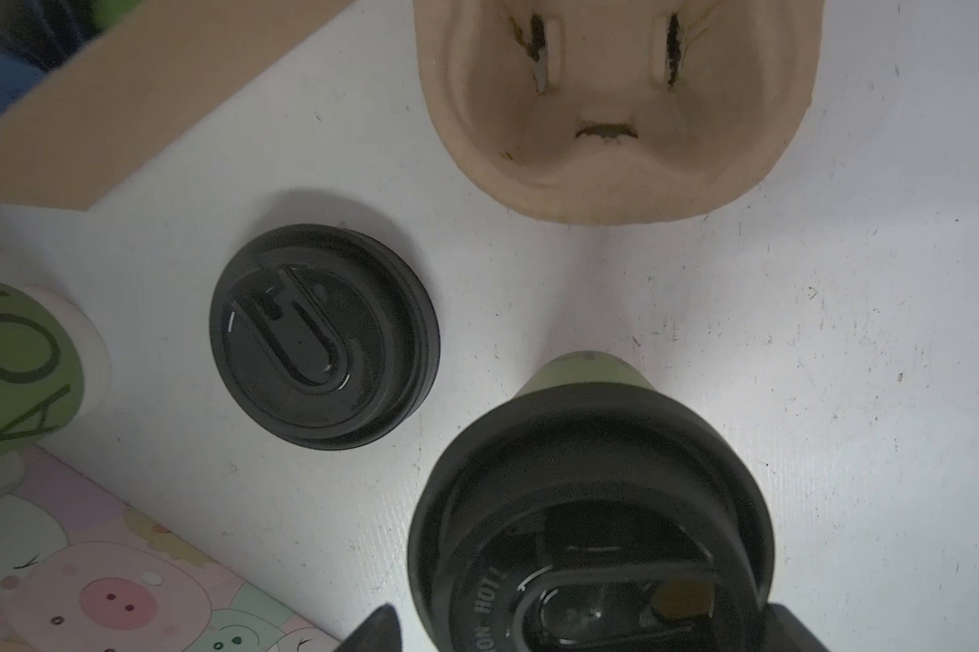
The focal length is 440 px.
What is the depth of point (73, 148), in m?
0.154
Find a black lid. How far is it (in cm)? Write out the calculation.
Location: (326, 344)
Opposite edges: (246, 411), (399, 257)
Size in the image = √((399 − 246)² + (411 − 257)²) = 217 px
Actual size ≈ 8.8 cm
Distance from the camera = focal length × actual size / size in the image = 440 × 8.8 / 217 = 17.8 cm
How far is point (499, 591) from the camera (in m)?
0.089
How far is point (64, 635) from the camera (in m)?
0.176
